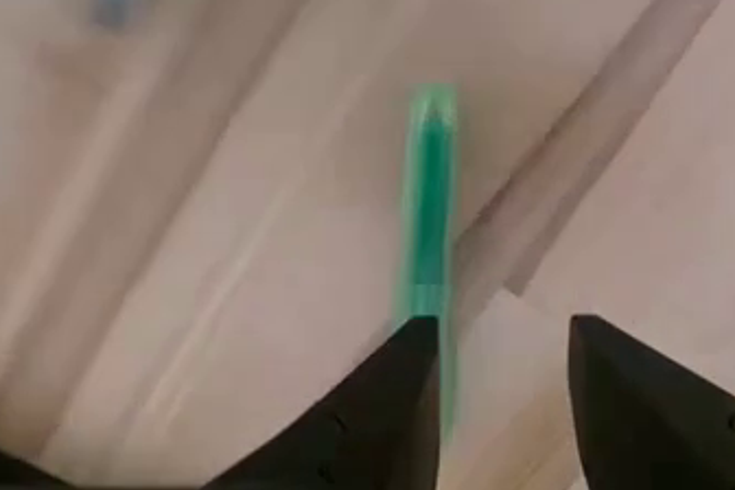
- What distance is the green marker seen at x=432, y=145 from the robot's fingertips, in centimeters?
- 5.6 cm
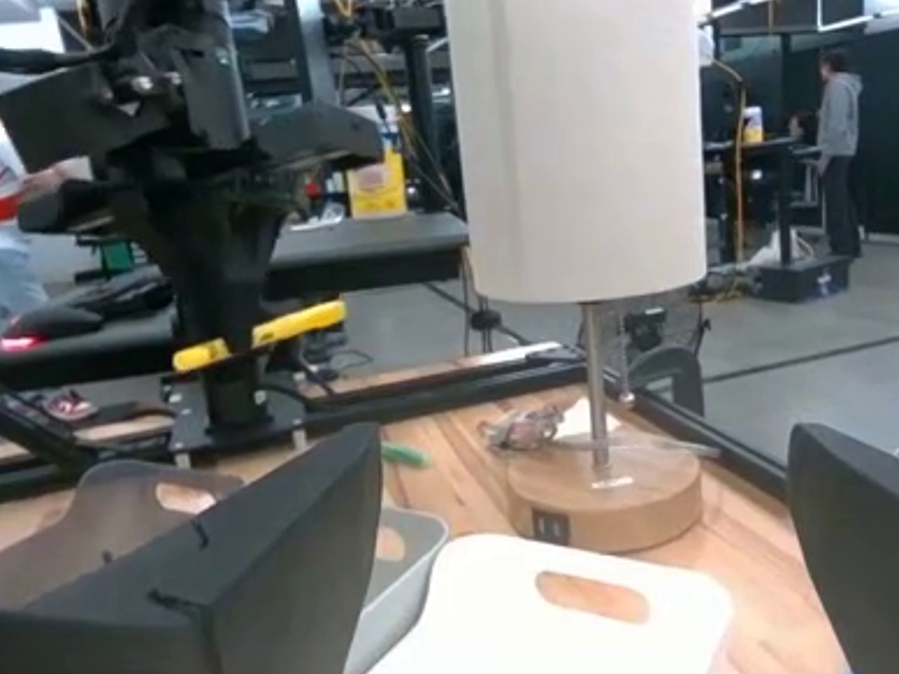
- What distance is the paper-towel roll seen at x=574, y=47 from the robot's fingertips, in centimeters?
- 33.3 cm
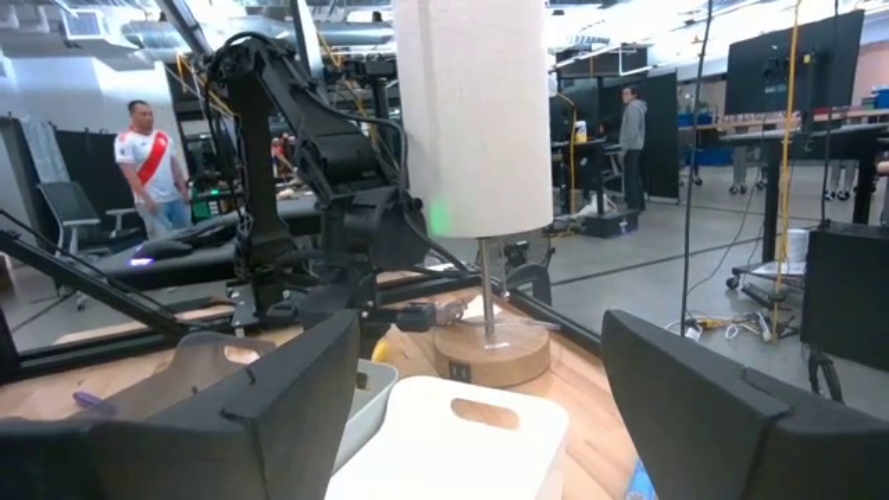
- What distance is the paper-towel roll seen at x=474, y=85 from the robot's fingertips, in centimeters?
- 33.3 cm
